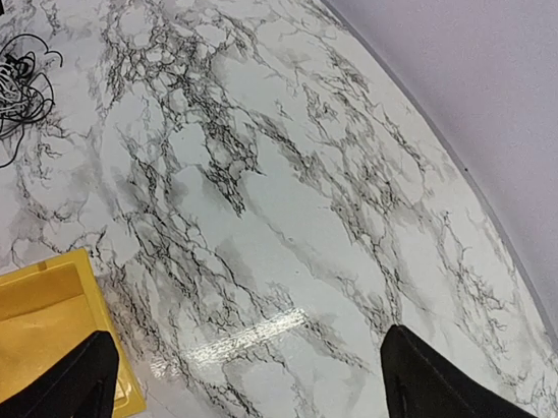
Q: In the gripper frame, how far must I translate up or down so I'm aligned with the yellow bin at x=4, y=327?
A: Down 0.142 meters
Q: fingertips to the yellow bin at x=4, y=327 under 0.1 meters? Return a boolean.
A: False
